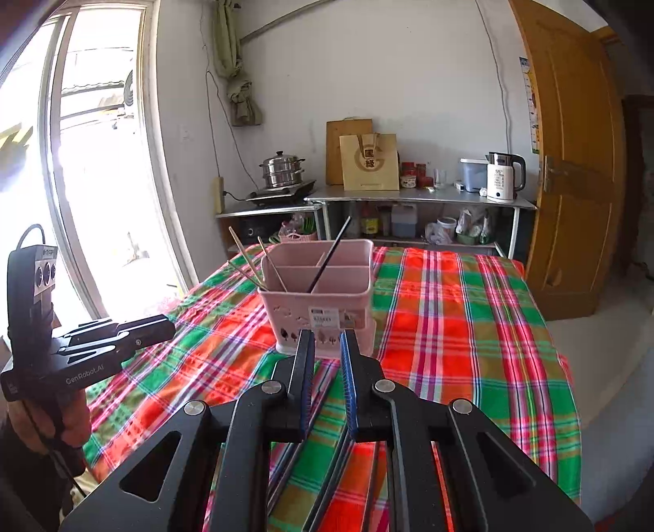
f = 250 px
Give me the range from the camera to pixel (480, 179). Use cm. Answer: 111.3
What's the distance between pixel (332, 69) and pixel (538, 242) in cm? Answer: 162.5
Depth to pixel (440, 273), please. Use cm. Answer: 50.7
